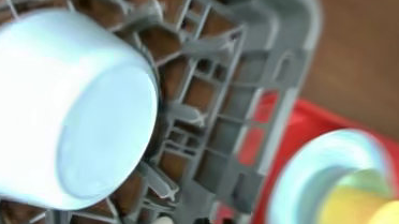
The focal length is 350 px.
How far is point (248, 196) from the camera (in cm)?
25.0
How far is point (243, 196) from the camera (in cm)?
25.2
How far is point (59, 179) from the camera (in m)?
0.178
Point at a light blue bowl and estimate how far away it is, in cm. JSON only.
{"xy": [49, 107], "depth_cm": 17.0}
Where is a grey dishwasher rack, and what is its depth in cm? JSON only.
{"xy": [287, 37], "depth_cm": 26.9}
